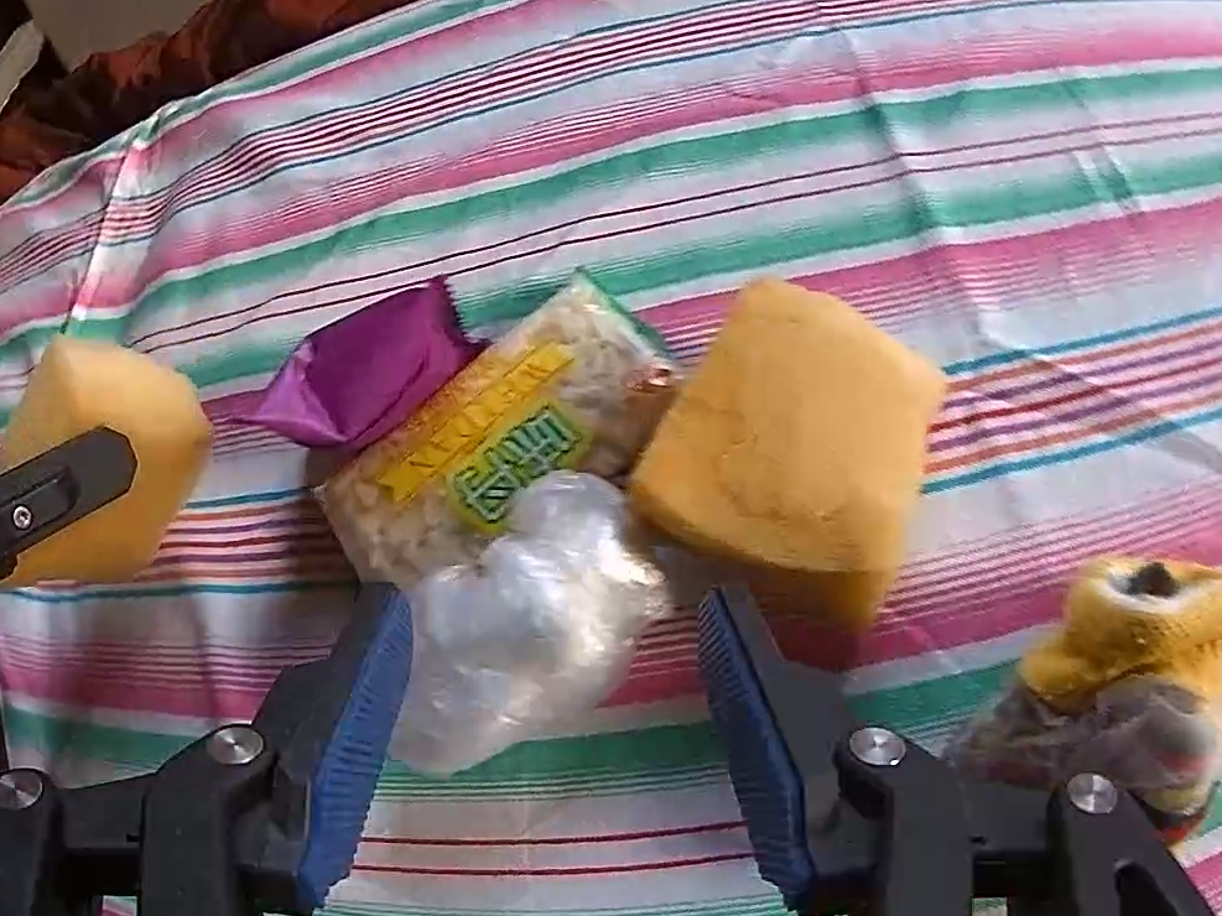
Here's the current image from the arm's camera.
Input: Locate a noodle packet and estimate the distance from the camera (inches).
Output: (x=497, y=443), 7.5 inches
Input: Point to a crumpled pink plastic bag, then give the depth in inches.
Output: I can't spot any crumpled pink plastic bag.
Input: What gripper opening do I need for the purple wrapper?
Output: Approximately 1.3 inches.
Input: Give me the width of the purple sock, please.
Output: There isn't a purple sock in this view.
